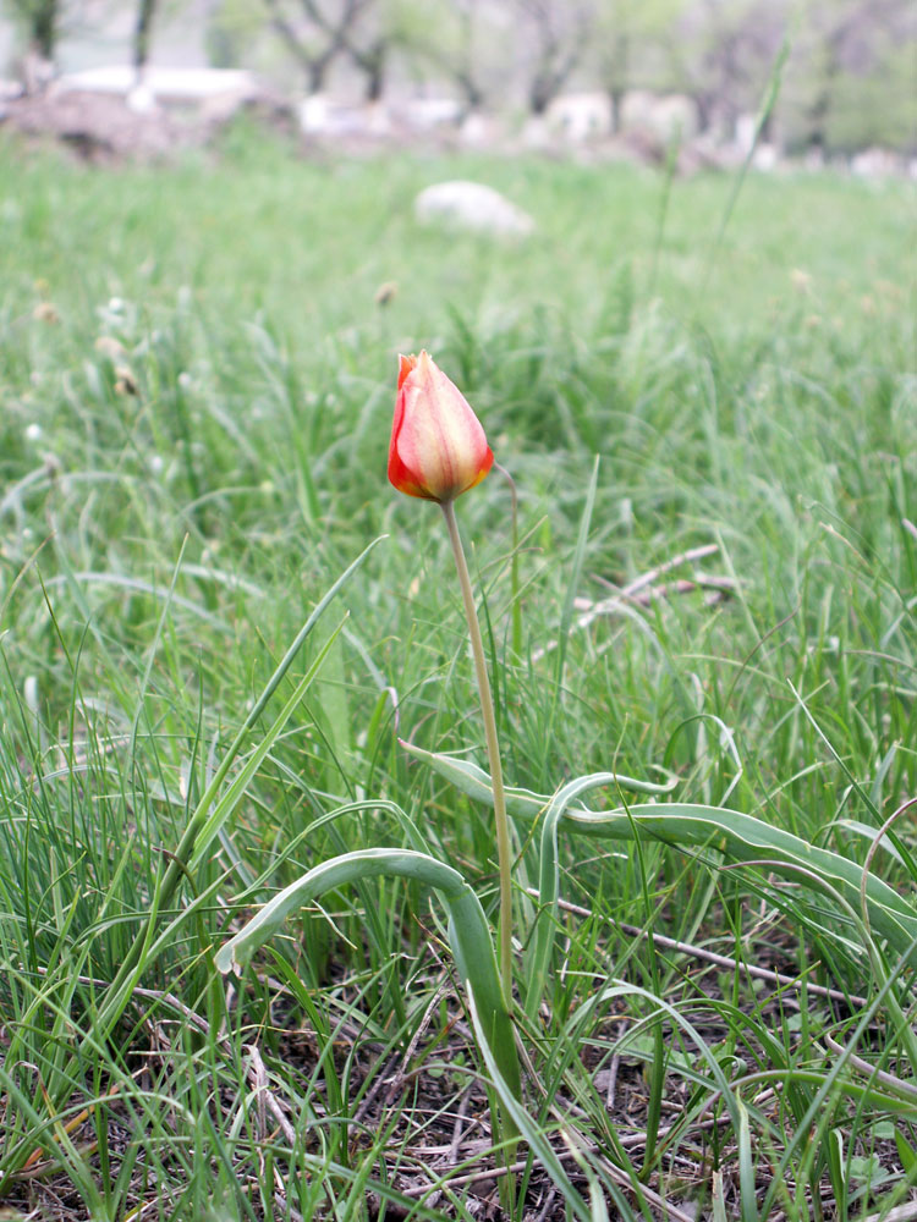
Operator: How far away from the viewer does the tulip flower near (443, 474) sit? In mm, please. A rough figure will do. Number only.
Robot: 446
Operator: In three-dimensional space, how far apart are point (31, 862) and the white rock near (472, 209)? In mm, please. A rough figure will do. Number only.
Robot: 2842
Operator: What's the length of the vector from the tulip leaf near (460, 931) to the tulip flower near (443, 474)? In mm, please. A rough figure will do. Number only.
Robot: 160
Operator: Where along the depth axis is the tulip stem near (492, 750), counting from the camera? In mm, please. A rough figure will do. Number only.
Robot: 445
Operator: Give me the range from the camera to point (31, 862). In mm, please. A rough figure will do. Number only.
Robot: 574
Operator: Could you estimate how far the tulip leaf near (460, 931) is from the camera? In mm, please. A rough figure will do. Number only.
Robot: 464
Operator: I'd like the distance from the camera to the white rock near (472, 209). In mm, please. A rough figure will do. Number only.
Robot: 3193
